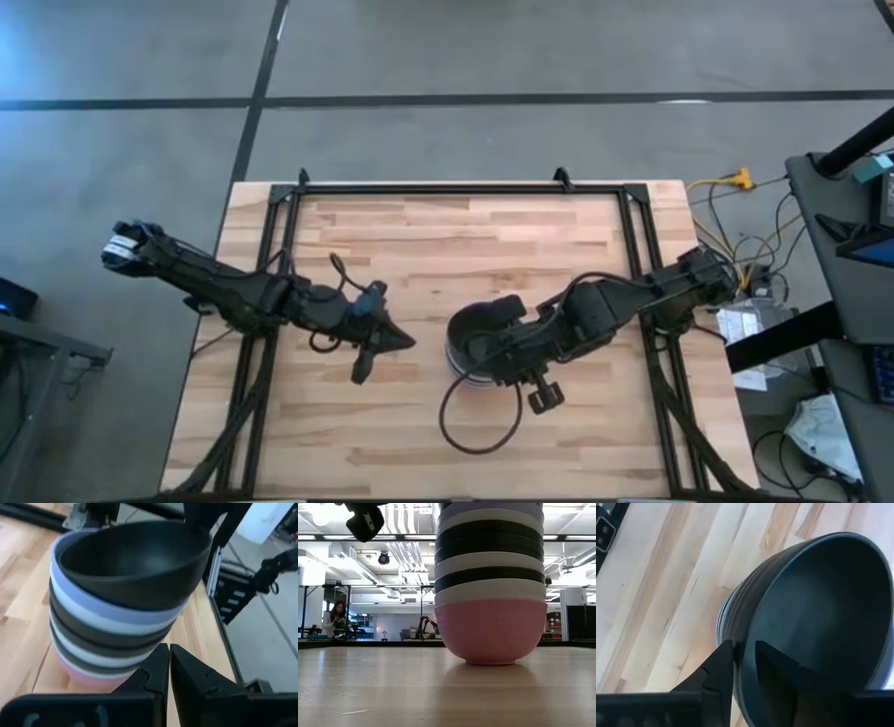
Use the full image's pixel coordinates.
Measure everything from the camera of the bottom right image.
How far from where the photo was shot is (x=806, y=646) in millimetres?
190

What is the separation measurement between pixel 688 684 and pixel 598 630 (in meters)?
0.331

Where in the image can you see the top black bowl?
(746, 636)

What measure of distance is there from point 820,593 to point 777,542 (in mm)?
217

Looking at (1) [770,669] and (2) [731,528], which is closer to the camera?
(1) [770,669]

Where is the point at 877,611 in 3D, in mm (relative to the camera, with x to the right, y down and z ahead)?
(112, -3, 178)

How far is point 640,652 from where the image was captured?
31.9cm

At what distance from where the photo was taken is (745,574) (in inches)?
14.01

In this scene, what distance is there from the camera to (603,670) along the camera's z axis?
0.308 meters

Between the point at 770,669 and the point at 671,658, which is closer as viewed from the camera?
the point at 770,669

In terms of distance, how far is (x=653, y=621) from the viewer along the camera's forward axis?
32.4cm

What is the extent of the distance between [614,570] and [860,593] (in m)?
0.345

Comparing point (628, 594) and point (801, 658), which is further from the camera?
point (628, 594)

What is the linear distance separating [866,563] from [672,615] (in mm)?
278

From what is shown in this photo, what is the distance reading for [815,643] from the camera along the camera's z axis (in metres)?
0.191

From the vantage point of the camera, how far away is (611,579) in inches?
12.29

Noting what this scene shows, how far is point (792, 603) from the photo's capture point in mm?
179

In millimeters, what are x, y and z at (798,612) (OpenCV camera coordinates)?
(47, -2, 184)
